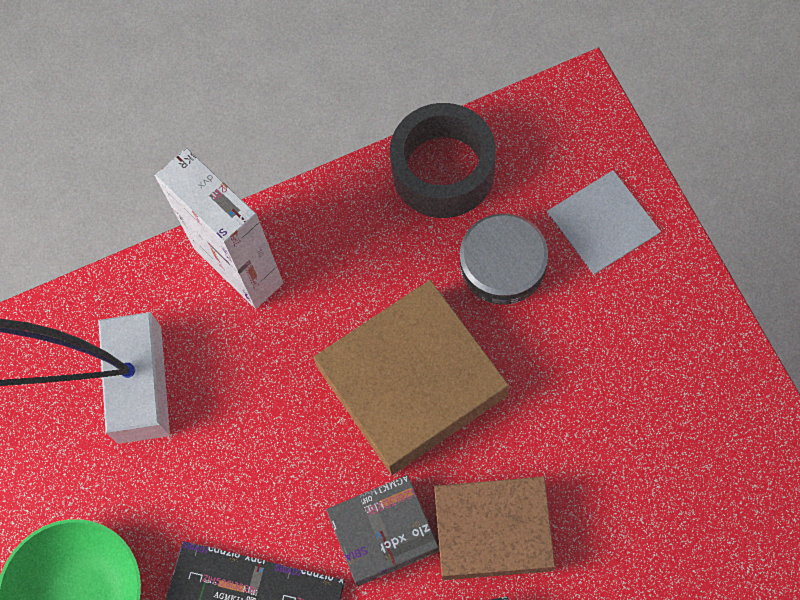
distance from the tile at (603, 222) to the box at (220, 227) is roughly 0.39 m
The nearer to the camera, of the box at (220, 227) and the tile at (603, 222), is the box.
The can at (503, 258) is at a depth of 1.25 m.
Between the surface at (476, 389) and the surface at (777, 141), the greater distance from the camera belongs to the surface at (777, 141).
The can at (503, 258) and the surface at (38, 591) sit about 0.53 m from each other.
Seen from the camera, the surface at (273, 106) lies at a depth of 2.33 m.
